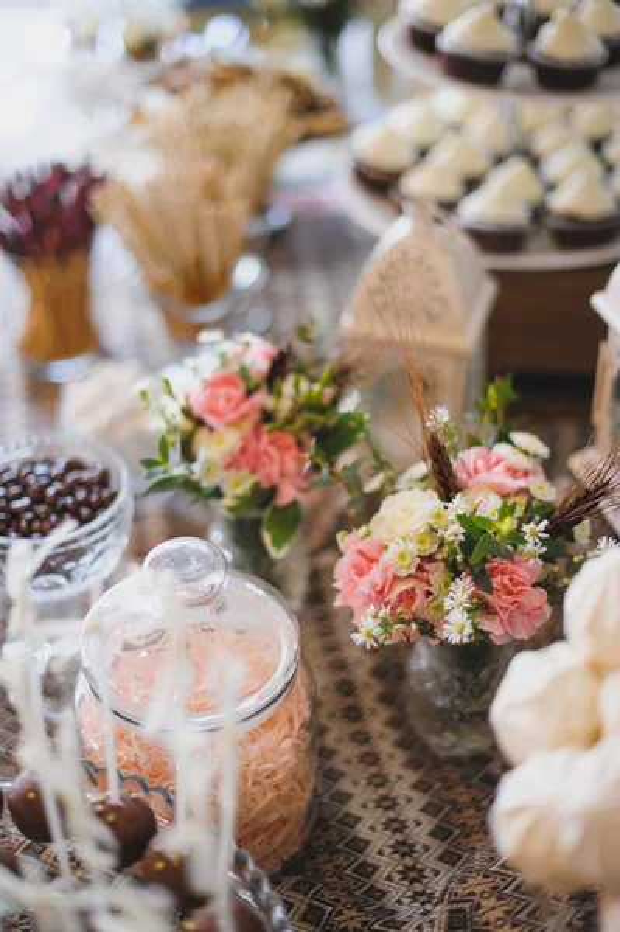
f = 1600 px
1. What depth does the camera see the glass vase at <58, 317> at? A rough figure will do. Answer in a sentence.
The range from the camera to the glass vase at <58, 317> is 135 cm.
2. Distance of pixel <30, 356> from the lens? A rough figure will do. Tell me briefly.
Along the camera's viewing axis, pixel <30, 356> is 138 cm out.
3. How far from the camera would you say the glass jar with lid at <207, 639> is? A rough figure will do. Answer in a sentence.
The estimated depth of the glass jar with lid at <207, 639> from the camera is 89 cm.
4. Measure how far the pink shredded candy at <258, 747> and the floral arrangement at <252, 429> are from each other. A rough figure will do. Answer in a sentence.
The distance from the pink shredded candy at <258, 747> to the floral arrangement at <252, 429> is 24 cm.
5. Estimate the camera's range to the pink shredded candy at <258, 747>. A rough figure will do. Answer in a sentence.
Seen from the camera, the pink shredded candy at <258, 747> lies at a depth of 87 cm.
6. camera to the glass cloche lid at <205, 640> distance pls
A rough figure will do. Answer in a sentence.
The distance between the lens and the glass cloche lid at <205, 640> is 89 cm.
